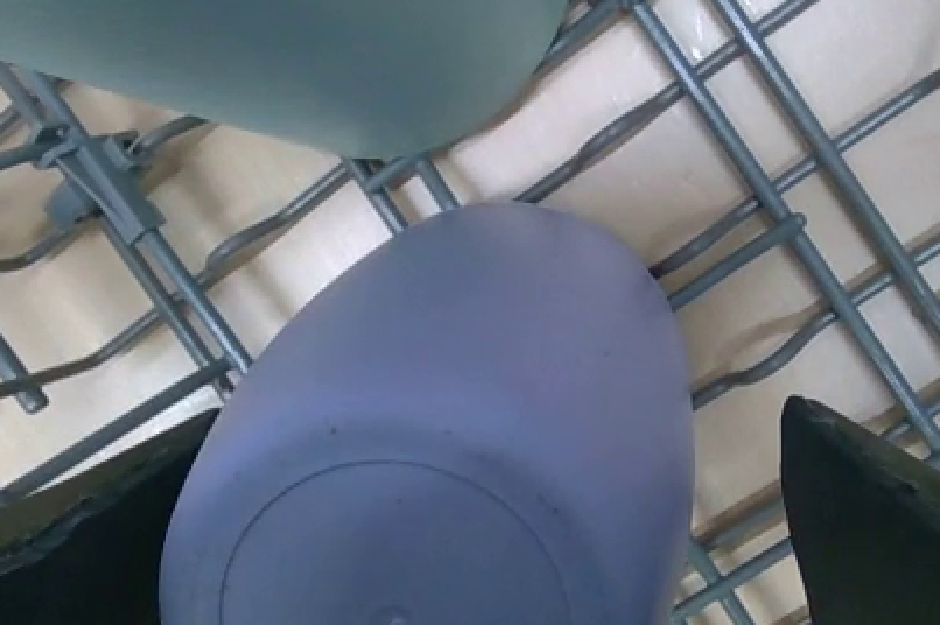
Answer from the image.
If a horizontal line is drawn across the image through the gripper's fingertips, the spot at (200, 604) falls below it.
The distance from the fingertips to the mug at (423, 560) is 60 millimeters.
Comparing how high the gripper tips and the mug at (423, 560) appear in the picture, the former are higher.
